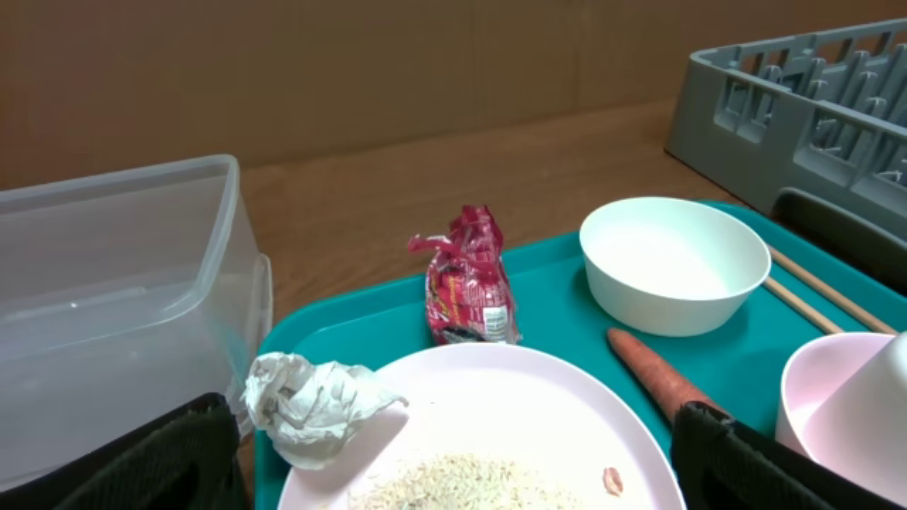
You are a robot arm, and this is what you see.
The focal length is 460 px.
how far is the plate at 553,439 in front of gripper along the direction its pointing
It's 10.7 cm.

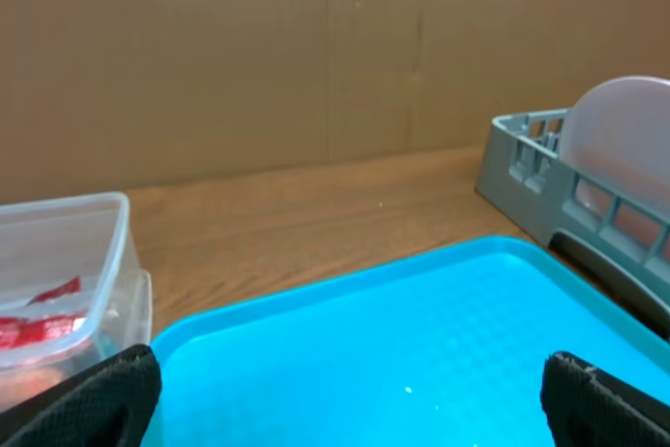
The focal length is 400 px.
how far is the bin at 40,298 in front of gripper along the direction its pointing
It's 24.2 cm.

